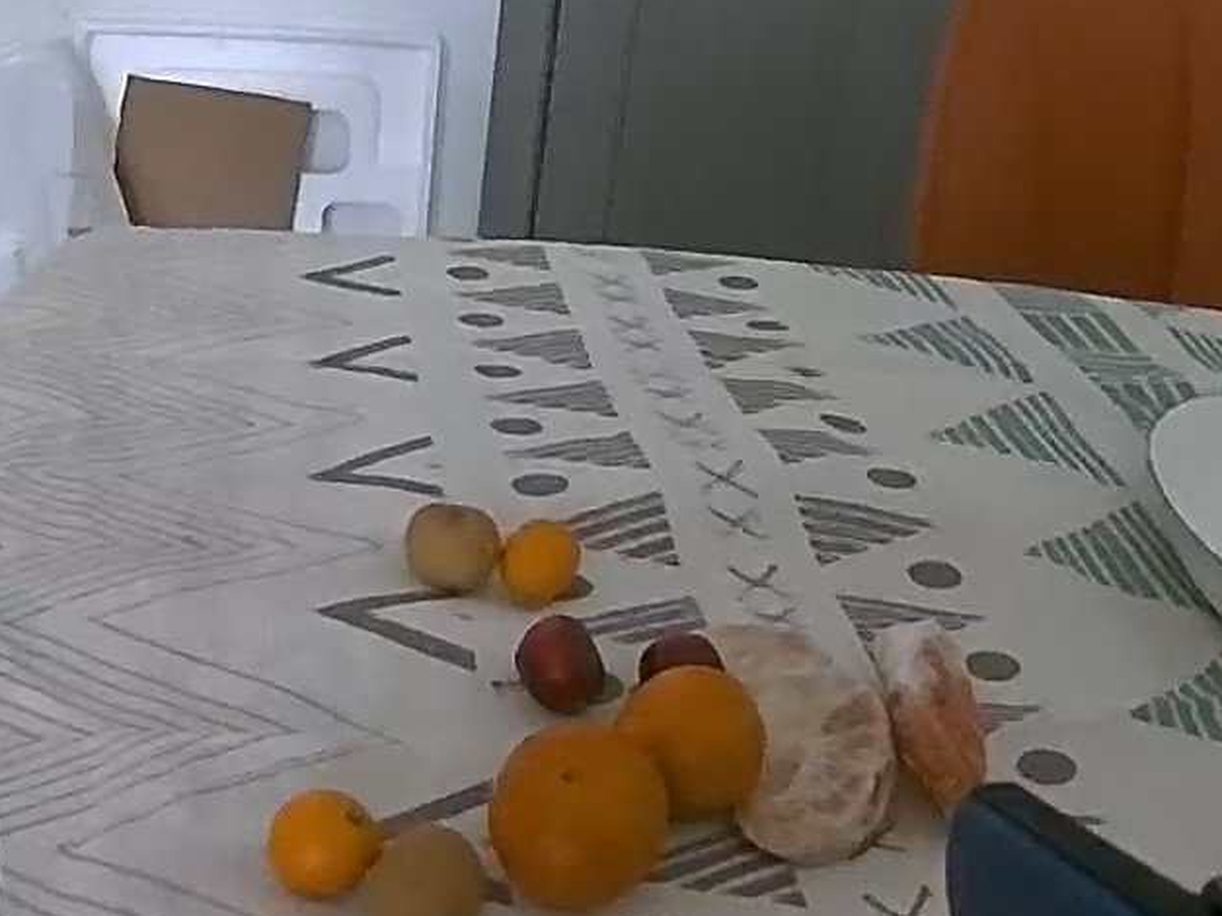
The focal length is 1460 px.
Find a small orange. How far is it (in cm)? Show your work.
Location: (573, 817)
Edge pixels: (578, 725), (578, 909)
Apparent size = 909 - 725 = 184 px
Physical size: about 4.2 cm
Depth = focal length * physical size / apparent size = 1460 * 4.2 / 184 = 33.3 cm
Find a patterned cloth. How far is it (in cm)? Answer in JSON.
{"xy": [119, 597], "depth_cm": 41.0}
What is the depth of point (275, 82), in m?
1.816
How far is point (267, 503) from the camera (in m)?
0.465
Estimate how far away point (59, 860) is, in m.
0.323
